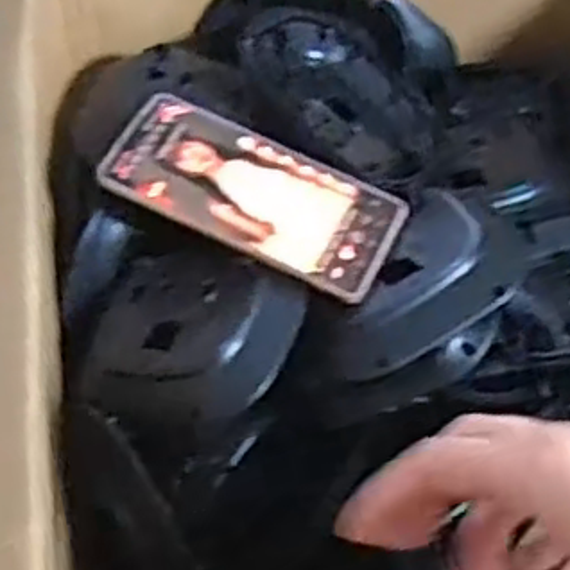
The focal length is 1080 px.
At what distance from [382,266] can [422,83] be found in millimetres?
174

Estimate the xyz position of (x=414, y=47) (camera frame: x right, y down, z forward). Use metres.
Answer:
(0.088, -0.161, 0.732)

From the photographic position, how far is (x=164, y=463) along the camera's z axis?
2.071 feet

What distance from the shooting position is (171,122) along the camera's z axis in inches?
24.90

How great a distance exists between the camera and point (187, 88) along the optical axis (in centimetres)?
68.4

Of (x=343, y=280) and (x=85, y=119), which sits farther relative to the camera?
(x=85, y=119)

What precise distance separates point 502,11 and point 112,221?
322 mm

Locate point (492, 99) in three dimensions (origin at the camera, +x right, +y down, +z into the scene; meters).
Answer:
(0.141, -0.127, 0.736)

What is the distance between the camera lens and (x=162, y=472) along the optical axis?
0.631 m

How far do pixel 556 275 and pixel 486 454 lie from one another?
0.972ft

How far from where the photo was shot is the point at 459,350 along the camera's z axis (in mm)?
583

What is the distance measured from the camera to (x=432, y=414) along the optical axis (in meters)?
0.662

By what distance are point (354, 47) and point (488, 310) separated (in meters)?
0.222

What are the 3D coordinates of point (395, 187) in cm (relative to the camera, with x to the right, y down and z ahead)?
(6.5, -5.8, 63.6)

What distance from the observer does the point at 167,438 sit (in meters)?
0.631

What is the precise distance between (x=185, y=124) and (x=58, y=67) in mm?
116

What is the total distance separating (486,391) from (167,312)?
0.636 feet

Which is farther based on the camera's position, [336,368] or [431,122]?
[431,122]

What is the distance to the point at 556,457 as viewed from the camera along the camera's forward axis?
0.330 meters

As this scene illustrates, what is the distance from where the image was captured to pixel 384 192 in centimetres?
62.6

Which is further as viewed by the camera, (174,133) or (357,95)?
(357,95)
